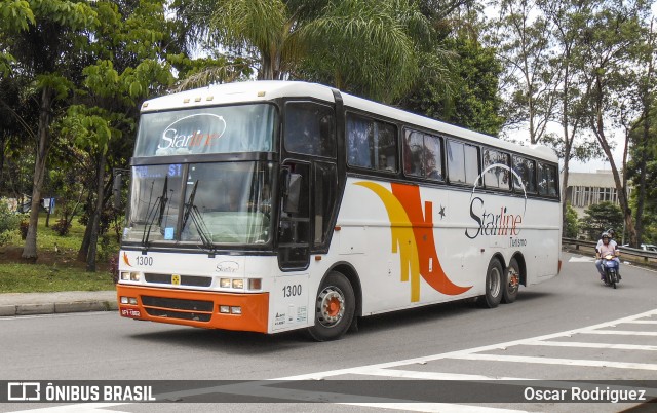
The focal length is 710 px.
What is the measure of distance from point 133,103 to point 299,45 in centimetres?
429

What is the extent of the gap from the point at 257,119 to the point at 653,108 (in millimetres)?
32158

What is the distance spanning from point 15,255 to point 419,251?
42.1 feet

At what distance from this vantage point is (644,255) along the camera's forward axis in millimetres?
32875

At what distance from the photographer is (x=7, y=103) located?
750 inches

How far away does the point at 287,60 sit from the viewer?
17.6 metres

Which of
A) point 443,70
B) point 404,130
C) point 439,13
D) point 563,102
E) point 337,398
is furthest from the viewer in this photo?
point 563,102

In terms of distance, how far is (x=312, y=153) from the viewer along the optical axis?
961 cm

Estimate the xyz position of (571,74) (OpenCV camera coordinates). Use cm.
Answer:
(1371, -745, 4016)

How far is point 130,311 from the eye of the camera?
374 inches

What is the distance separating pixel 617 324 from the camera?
12930mm

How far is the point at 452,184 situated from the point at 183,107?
5666 mm

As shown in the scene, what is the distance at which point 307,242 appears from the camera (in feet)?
31.0

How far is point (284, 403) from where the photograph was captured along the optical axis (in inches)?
249

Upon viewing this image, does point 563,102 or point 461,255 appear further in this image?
point 563,102

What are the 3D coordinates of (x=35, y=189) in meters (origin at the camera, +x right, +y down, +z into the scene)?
(-7.52, -0.43, 18.25)

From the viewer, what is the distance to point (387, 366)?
8.24 metres

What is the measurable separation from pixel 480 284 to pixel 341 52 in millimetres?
6614

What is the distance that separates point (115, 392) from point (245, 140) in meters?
3.67

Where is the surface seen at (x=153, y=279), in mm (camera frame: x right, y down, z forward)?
(-2297, 963, 9328)

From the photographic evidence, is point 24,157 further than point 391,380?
Yes

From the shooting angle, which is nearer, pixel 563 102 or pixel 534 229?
pixel 534 229

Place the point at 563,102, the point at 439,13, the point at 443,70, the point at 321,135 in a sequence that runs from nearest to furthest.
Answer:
the point at 321,135, the point at 443,70, the point at 439,13, the point at 563,102
